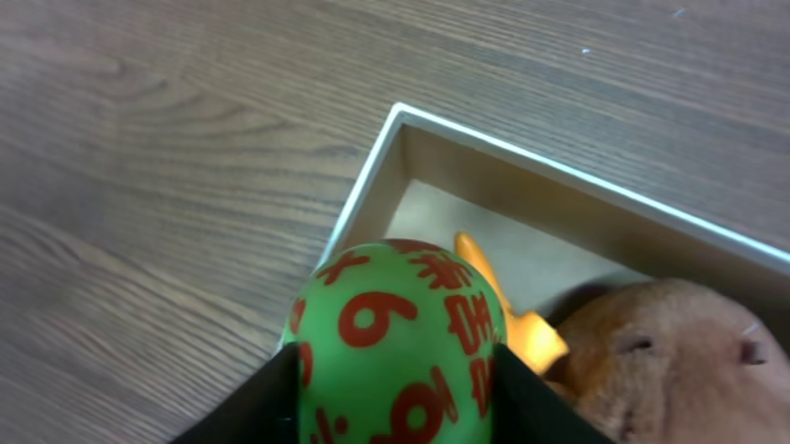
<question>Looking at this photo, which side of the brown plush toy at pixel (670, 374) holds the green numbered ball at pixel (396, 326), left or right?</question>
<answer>Left</answer>
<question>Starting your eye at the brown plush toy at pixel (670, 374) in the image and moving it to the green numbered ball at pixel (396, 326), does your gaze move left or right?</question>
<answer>Left</answer>
